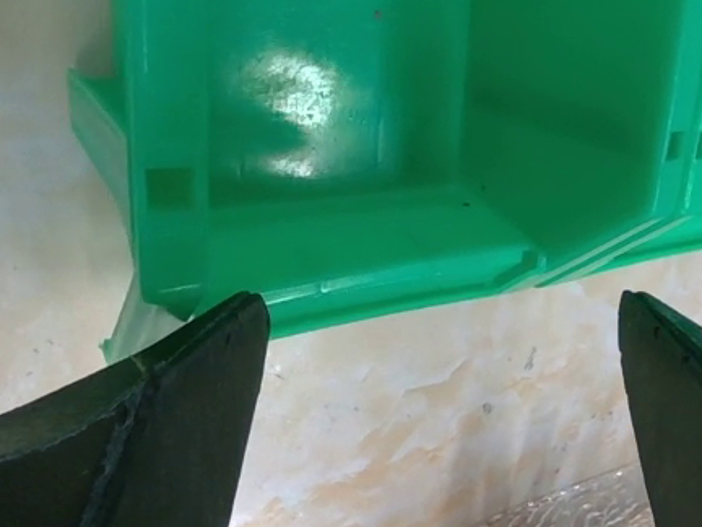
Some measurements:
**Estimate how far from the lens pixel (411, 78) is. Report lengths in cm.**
About 20.1 centimetres from the camera.

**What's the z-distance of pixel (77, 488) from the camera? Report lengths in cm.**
Roughly 7.8 centimetres from the viewpoint.

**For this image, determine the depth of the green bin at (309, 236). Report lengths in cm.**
18.3 centimetres or so.

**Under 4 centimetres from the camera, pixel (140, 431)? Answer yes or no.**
no

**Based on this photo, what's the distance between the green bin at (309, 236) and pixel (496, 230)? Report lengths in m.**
Best guess: 0.052 metres.

